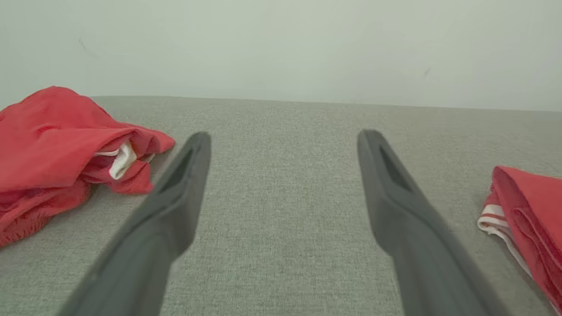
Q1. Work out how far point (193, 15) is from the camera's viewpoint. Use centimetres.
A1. Roughly 57.6 cm from the viewpoint.

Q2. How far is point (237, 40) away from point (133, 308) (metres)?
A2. 0.579 m or so.

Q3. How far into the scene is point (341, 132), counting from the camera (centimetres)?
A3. Roughly 39.7 cm.

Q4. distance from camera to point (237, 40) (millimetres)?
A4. Roughly 598 mm.

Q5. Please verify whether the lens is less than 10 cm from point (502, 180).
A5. Nope.

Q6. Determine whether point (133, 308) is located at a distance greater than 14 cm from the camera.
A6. Nope.

